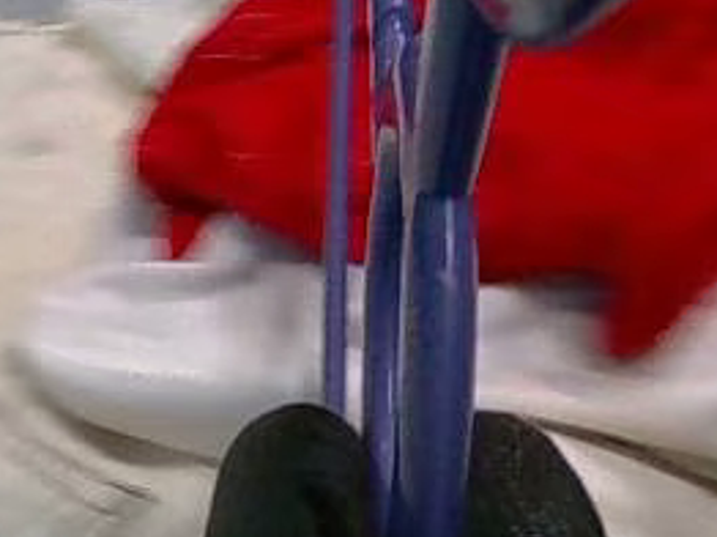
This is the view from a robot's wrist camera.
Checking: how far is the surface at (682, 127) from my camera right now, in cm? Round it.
28 centimetres
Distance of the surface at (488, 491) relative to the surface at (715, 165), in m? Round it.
0.19 metres
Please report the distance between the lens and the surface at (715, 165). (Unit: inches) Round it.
10 inches
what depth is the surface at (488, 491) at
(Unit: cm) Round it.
8 centimetres
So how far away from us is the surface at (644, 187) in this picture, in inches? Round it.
9 inches
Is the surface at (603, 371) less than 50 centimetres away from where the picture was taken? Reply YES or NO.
YES
